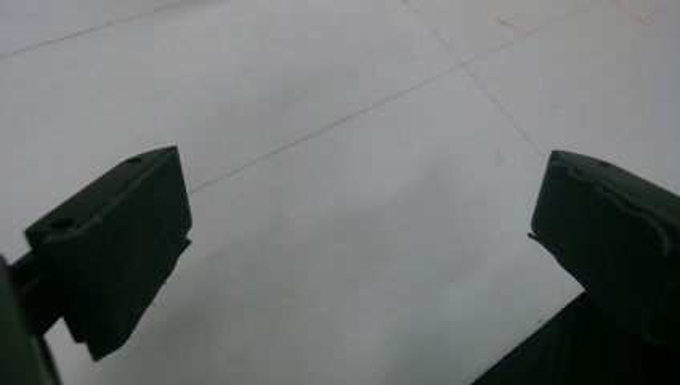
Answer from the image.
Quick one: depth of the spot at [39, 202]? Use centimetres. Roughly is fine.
12 centimetres
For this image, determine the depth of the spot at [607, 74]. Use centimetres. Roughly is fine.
18 centimetres
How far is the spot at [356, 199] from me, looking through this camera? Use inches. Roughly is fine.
5 inches
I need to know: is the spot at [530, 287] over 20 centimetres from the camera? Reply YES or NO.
NO
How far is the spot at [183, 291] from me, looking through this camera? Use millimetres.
115 millimetres
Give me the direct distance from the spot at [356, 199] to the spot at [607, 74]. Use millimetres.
150 millimetres
